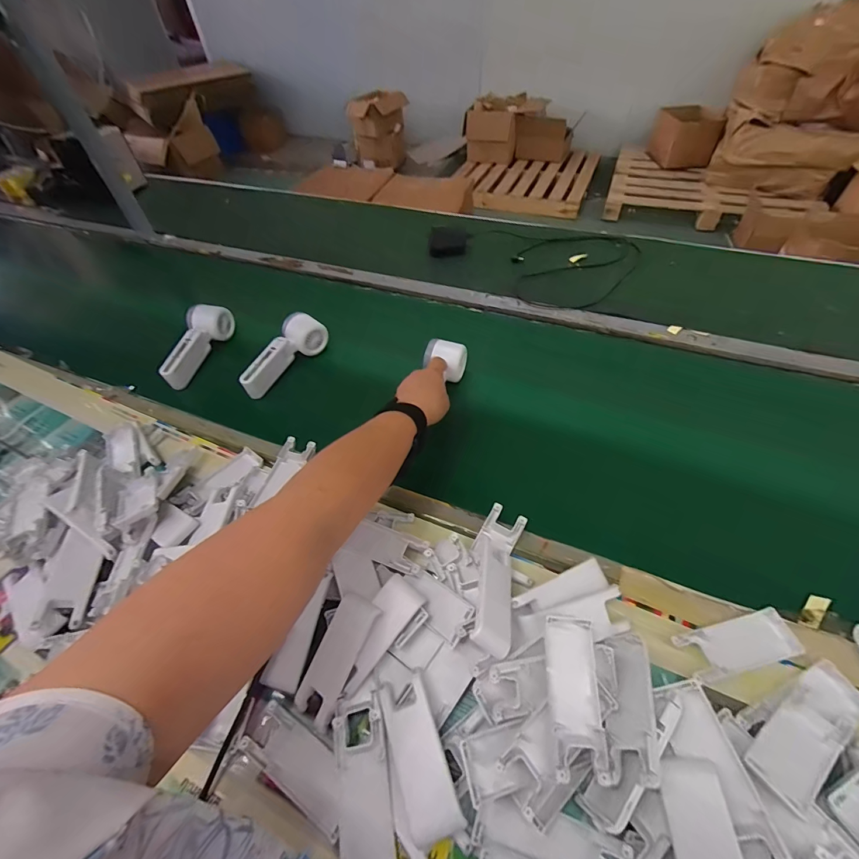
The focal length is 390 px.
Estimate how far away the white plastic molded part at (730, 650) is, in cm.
35.4
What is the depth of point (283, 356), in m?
0.619
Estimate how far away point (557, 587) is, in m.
0.366
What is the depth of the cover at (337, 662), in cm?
34.7
